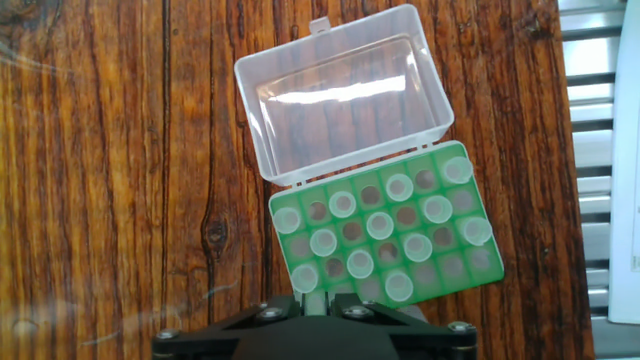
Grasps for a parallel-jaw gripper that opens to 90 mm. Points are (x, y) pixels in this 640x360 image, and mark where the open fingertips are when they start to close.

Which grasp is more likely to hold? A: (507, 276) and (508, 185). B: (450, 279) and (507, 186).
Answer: B

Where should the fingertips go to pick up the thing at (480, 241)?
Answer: [[474, 186], [477, 276]]

